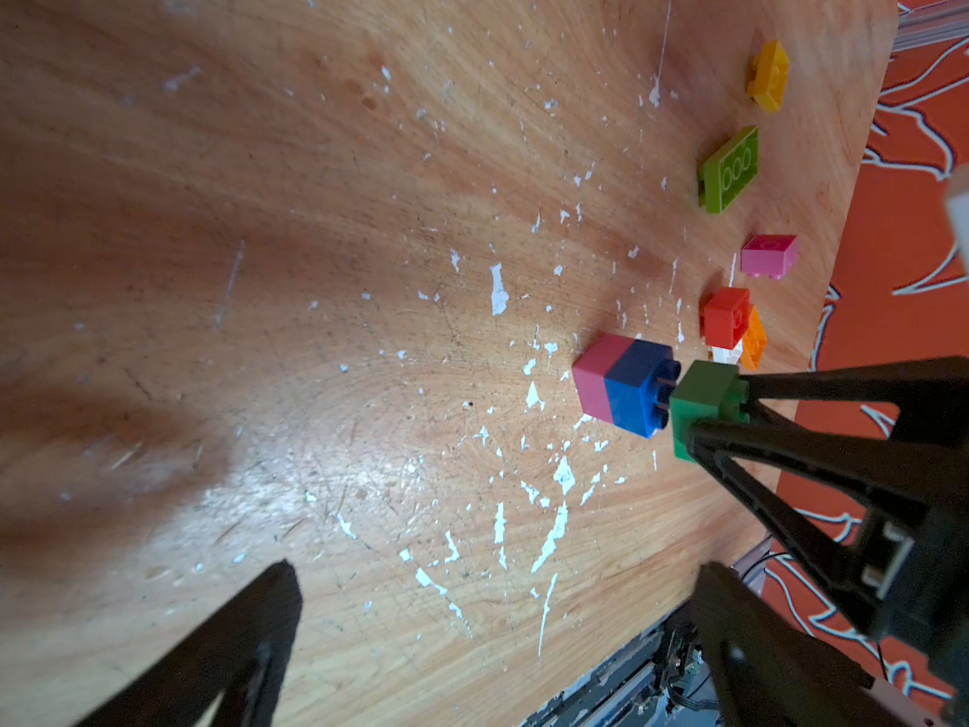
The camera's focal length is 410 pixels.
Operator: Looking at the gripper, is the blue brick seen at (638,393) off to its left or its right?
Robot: Right
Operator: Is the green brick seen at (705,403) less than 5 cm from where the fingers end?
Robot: No
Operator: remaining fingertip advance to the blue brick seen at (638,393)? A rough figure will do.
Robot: About 9 cm
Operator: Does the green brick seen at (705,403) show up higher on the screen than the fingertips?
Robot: Yes
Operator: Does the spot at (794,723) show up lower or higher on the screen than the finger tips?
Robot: Lower
